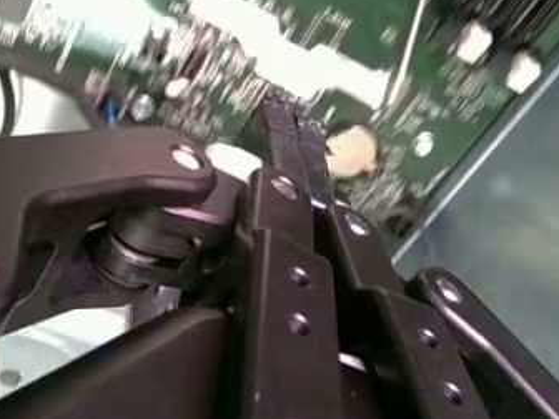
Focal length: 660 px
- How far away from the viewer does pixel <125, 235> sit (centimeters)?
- 11 cm or so.
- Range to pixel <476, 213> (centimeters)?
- Somewhere near 23 cm.
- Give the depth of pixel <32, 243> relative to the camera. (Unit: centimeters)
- Around 9 cm.
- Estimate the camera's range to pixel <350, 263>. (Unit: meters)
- It's roughly 0.11 m from the lens.
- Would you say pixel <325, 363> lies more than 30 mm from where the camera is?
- yes
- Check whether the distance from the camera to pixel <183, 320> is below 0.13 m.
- yes
